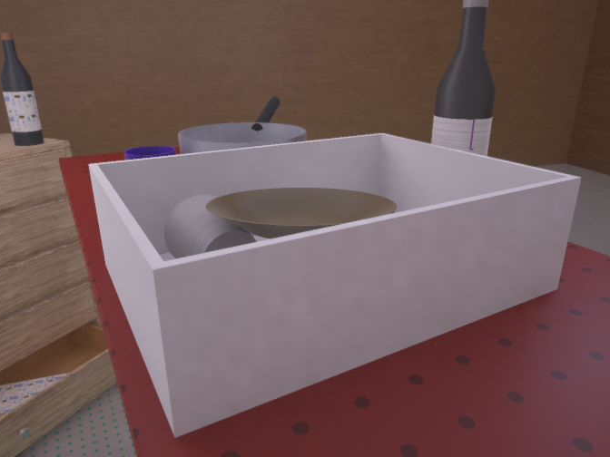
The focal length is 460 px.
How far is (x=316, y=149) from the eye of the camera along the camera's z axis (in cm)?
62.8

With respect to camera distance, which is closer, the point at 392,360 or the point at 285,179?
the point at 392,360

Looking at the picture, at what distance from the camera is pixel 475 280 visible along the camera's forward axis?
0.408 metres

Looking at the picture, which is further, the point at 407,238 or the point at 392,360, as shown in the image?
the point at 392,360

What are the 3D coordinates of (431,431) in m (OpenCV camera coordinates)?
(0.083, 0.133, 0.304)

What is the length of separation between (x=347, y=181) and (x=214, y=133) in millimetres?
277

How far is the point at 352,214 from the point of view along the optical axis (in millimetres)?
458

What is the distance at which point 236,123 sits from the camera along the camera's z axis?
0.822 metres

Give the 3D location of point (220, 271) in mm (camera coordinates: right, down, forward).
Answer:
(-51, 26, 278)

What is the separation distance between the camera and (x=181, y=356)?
28.3 centimetres

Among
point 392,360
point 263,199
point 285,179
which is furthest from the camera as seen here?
point 285,179

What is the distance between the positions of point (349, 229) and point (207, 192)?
29.6 cm

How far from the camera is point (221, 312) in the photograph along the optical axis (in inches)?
11.33

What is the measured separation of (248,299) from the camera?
0.295 metres

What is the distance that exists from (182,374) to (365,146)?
46.3 cm

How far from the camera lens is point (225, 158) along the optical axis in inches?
22.34

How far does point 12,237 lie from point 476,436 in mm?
1367

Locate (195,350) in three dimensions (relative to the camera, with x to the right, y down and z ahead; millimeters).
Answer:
(-67, 75, 287)

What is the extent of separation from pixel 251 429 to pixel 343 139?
0.434 meters

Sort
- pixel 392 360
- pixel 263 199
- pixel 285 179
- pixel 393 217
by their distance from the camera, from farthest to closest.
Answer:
1. pixel 285 179
2. pixel 263 199
3. pixel 392 360
4. pixel 393 217

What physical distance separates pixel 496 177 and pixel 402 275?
8.97 inches

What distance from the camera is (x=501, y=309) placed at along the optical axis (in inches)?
17.47

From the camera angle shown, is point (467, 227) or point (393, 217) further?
point (467, 227)
